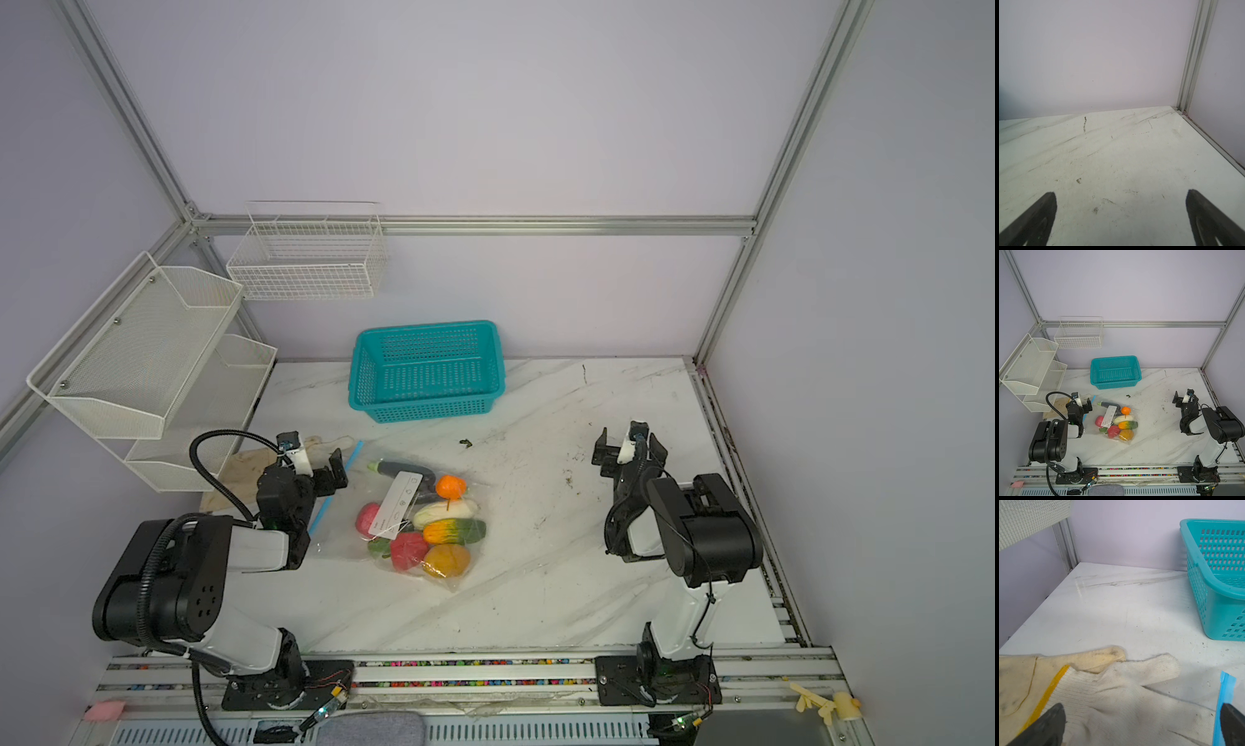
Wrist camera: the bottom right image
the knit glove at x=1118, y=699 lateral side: left
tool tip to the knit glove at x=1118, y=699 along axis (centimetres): 5.1
